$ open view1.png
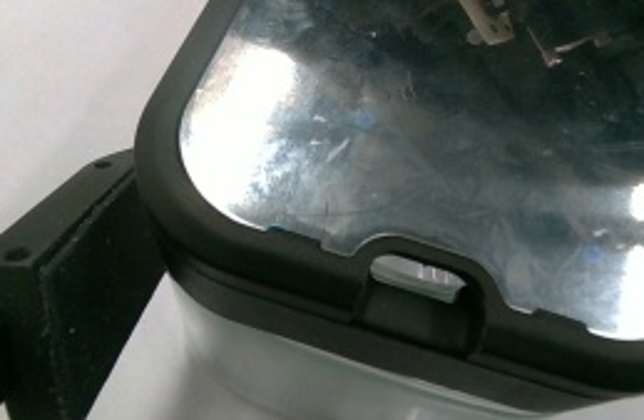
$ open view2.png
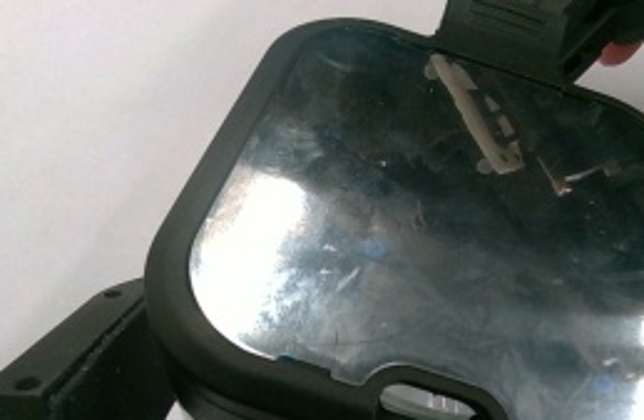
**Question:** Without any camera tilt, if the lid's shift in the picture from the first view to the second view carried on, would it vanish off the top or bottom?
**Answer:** Bottom.

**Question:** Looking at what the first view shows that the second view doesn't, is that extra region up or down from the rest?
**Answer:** Down.

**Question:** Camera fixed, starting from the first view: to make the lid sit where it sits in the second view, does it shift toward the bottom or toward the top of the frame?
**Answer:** Toward the bottom.

